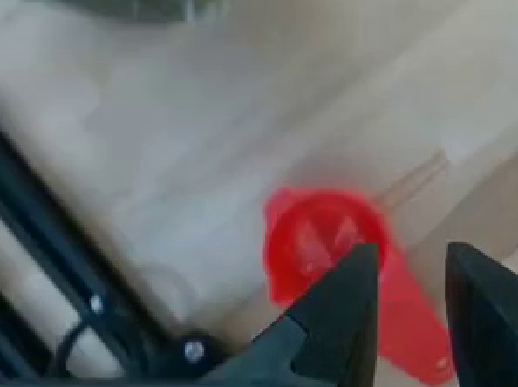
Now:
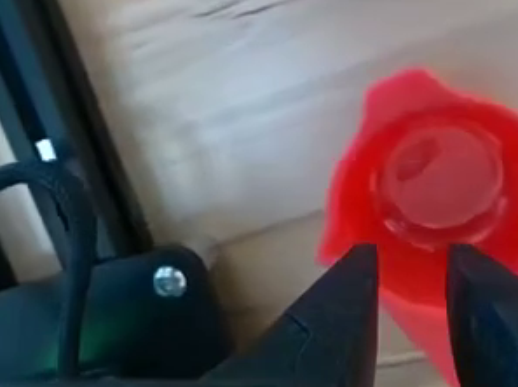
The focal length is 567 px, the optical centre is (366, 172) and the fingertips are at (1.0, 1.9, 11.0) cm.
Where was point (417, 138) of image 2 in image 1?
[297, 224]
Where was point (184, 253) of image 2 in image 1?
[197, 331]
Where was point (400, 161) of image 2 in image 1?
[293, 238]
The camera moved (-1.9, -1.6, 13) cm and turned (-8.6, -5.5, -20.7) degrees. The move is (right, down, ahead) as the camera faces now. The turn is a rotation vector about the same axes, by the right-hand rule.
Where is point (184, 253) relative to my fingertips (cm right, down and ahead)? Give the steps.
In image 1: (197, 331)
Lens distortion: small
With the camera's turn undone = (197, 331) rotated by (8.6, 5.5, 20.7) degrees = (229, 185)
Disparity in y = 185 - 253 = -68 px
Pixels from centre = 185 - 172 = 13 px
Depth = (focal length × move down - pixels from centre × move ahead) / disparity = (567 × (-1.6) - 13 × 13) / (-68) = (-907.2 - 169) / (-68) = -1076.2 / (-68) = 15.8 cm
Right of the camera = (x - centre x) × depth / focal length = (184 - 366) × 15.8 / 567 = -5.1 cm
Down from the camera = (y - centre y) × depth / focal length = (253 - 172) × 15.8 / 567 = 2.3 cm
From the fingertips = (right, down, depth) - fingertips = (-5.1, 2.3, 15.8) - (1.0, 1.9, 11.0) = (-6.1, 0.4, 4.8) cm
If I closed now, would that point be between the fingertips? no
